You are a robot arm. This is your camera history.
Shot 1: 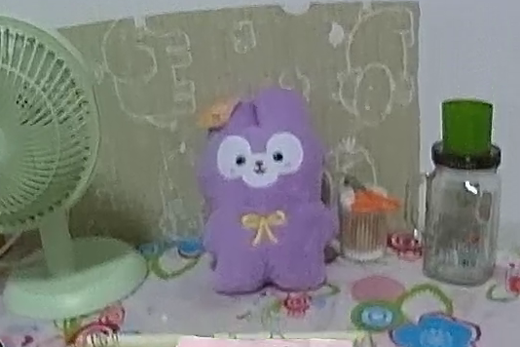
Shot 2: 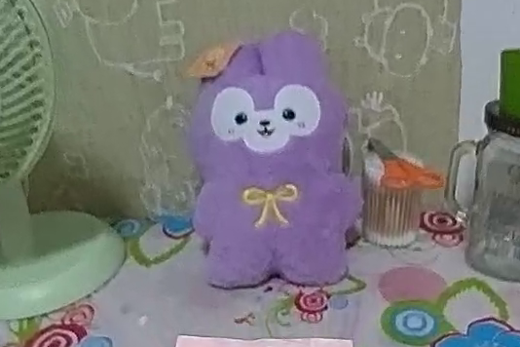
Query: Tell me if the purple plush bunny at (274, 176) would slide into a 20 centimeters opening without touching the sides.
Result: yep
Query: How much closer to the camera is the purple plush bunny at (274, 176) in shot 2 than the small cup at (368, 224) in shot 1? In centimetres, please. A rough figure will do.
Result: 18 centimeters
